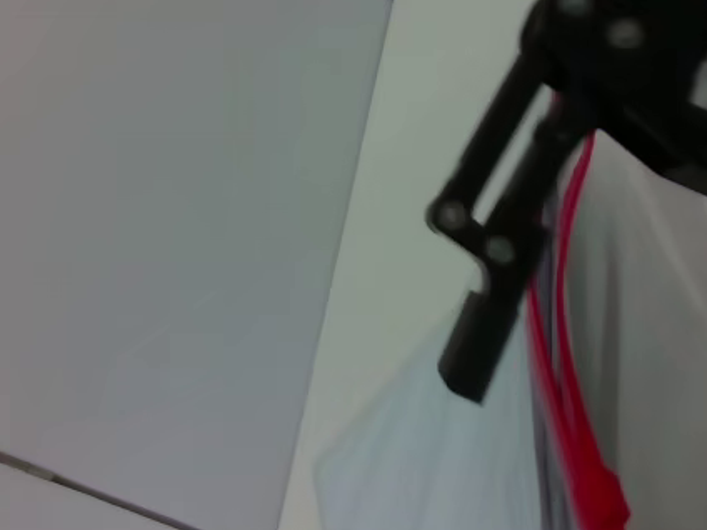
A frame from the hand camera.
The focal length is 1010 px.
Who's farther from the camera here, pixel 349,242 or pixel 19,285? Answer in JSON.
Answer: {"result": "pixel 349,242"}
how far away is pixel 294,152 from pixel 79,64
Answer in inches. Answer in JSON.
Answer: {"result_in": 5.1}
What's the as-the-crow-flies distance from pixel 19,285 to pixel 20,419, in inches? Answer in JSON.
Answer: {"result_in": 2.4}
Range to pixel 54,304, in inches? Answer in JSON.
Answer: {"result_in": 18.0}
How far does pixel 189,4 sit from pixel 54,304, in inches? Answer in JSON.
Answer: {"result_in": 7.8}
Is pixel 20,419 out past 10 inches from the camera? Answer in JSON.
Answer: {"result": true}
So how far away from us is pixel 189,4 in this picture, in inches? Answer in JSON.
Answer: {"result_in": 22.0}
